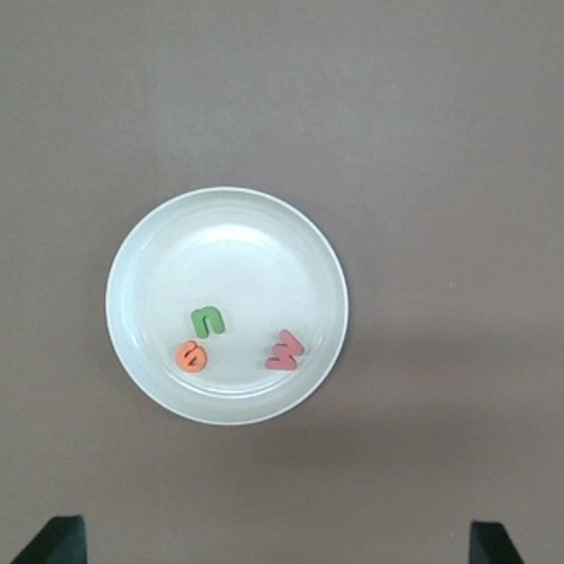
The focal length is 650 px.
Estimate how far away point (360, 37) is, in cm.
53.0
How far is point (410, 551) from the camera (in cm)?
58.8
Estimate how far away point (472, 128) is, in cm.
54.1
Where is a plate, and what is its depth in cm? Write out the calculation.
Position in the image: (227, 294)
Endpoints: (106, 306), (348, 306)
Size in pixels = 348 - 106 = 242 px
Real size ~ 20.0 cm
Depth = focal length * real size / size in pixels = 650 * 20.0 / 242 = 53.7 cm
